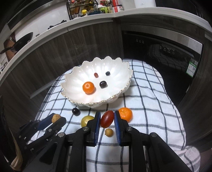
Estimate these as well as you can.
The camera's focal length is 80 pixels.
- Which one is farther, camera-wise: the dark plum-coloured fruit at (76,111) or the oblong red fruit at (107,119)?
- The dark plum-coloured fruit
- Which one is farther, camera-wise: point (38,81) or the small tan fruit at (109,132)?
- Point (38,81)
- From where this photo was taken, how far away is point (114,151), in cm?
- 16.3 centimetres
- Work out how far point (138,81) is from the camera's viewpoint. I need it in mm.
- 322 millimetres
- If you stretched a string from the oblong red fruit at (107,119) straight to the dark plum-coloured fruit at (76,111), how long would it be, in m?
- 0.166 metres
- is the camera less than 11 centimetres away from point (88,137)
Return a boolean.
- True
